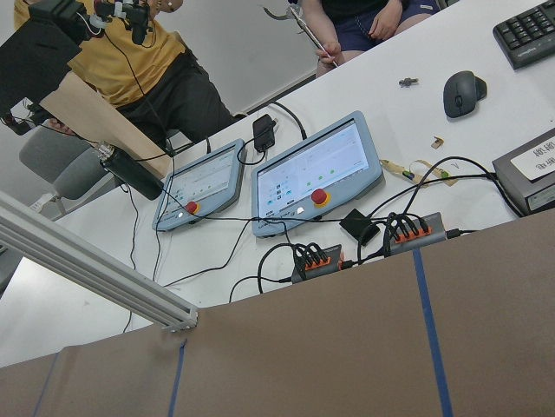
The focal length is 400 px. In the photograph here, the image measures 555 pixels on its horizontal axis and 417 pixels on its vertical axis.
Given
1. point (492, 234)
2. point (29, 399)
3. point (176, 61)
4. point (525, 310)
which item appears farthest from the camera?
point (176, 61)

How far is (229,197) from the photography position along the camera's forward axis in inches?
38.24

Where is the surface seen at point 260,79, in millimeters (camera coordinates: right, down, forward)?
(-112, -797, 2507)

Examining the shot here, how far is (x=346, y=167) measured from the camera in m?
0.790

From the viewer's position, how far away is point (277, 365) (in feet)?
1.766

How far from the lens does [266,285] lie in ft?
2.536

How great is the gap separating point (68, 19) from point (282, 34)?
1526mm

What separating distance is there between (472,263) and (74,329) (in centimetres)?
104.1

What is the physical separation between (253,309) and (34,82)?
89.2 centimetres

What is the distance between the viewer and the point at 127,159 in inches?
46.36

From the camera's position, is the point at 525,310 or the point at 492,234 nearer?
the point at 525,310

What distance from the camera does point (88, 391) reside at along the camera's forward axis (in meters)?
0.735

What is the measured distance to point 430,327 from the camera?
0.451m

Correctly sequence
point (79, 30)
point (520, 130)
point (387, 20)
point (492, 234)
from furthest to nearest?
point (387, 20)
point (79, 30)
point (520, 130)
point (492, 234)

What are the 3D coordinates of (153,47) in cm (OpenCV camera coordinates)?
(-46.4, -59.0, 148.2)

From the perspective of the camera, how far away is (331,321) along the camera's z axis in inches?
20.78

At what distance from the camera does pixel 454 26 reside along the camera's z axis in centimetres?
88.9

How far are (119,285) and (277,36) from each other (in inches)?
80.29

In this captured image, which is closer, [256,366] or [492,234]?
[492,234]

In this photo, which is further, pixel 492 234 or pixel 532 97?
pixel 532 97

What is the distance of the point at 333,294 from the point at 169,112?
1161 mm

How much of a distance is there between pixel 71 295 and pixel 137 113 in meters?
0.695

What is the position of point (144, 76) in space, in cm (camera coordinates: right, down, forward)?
(-49.3, -47.9, 147.5)
